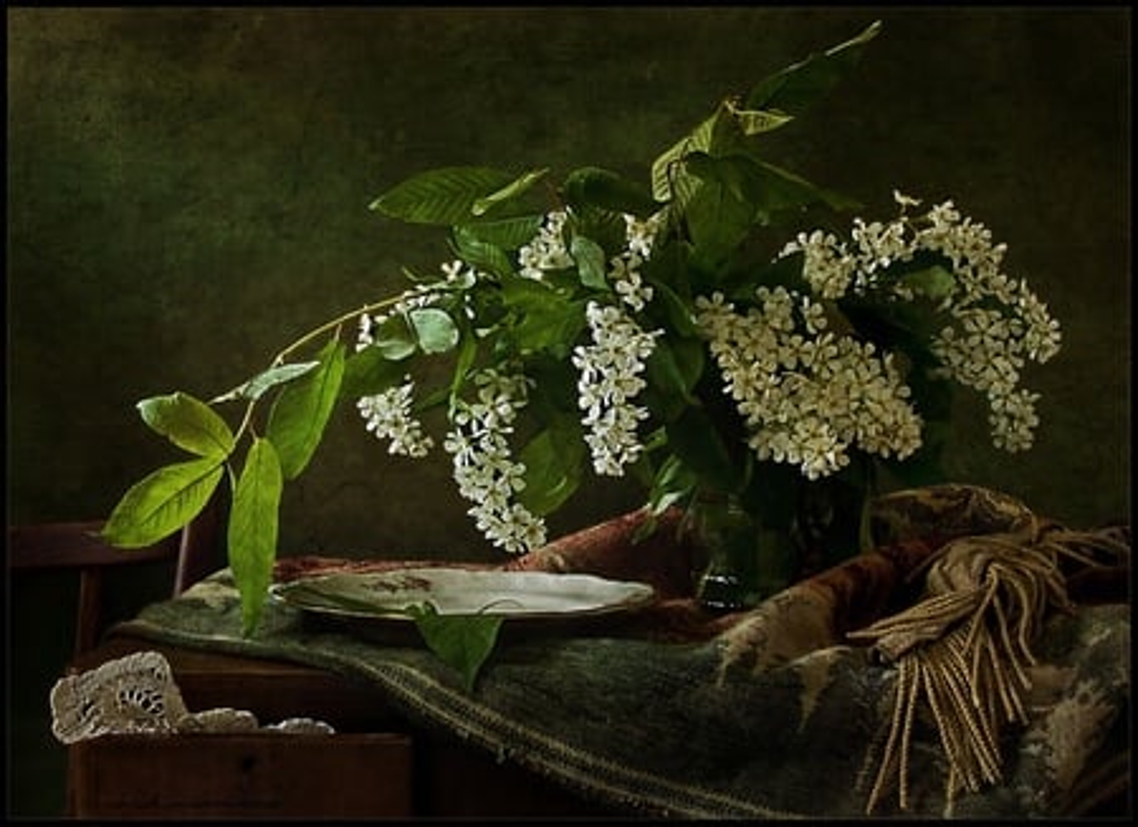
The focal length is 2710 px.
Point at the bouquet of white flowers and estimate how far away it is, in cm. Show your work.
Position in the image: (630, 345)
Edges: (160, 428), (1025, 284)
Size in pixels = √((1025 - 160)² + (428 - 284)²) = 877 px
Physical size ≈ 55.9 cm
Distance = focal length × physical size / size in pixels = 2710 × 55.9 / 877 = 172.7 cm
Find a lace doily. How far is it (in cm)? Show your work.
Position in the image: (145, 704)
Edges: (51, 694), (332, 729)
Size in pixels = √((332 - 51)² + (729 - 694)²) = 283 px
Physical size ≈ 16.4 cm
Distance = focal length × physical size / size in pixels = 2710 × 16.4 / 283 = 157.0 cm
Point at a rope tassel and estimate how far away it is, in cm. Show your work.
Position in the image: (967, 653)
Edges: (904, 808), (1033, 519)
Size in pixels = √((1033 - 904)² + (808 - 519)²) = 316 px
Physical size ≈ 18.5 cm
Distance = focal length × physical size / size in pixels = 2710 × 18.5 / 316 = 158.7 cm
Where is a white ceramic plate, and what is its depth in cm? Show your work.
Position in the image: (461, 593)
Edges: (274, 593), (653, 593)
Size in pixels = 653 - 274 = 379 px
Physical size ≈ 24.5 cm
Distance = focal length × physical size / size in pixels = 2710 × 24.5 / 379 = 175.2 cm
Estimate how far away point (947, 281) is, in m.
1.76
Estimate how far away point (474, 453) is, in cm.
171.4
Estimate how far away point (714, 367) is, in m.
1.74
